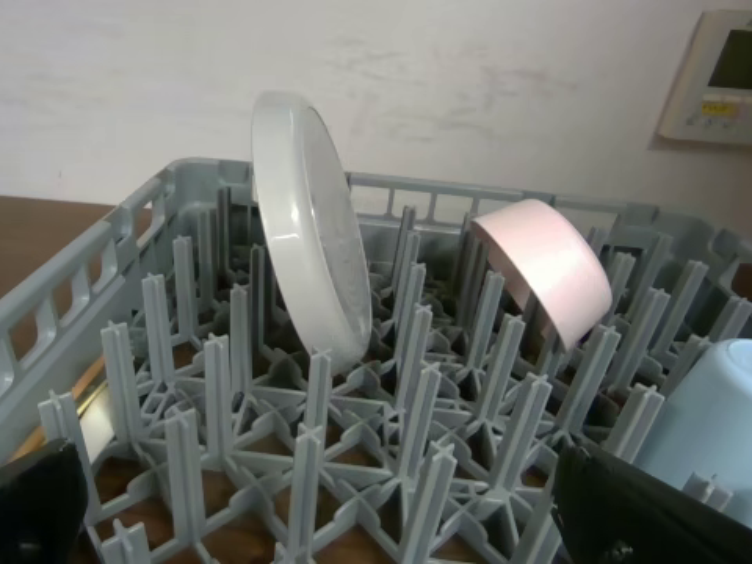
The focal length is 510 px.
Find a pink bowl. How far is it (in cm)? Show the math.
Position in the image: (547, 263)
Edges: (510, 294), (579, 233)
Span in the image = √((579 - 510)² + (294 - 233)²) = 92 px
True span ≈ 6.1 cm
Depth = focal length · true span / span in the image = 510 · 6.1 / 92 = 33.8 cm
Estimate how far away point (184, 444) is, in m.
0.21
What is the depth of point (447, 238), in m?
0.45
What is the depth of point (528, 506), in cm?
27.2
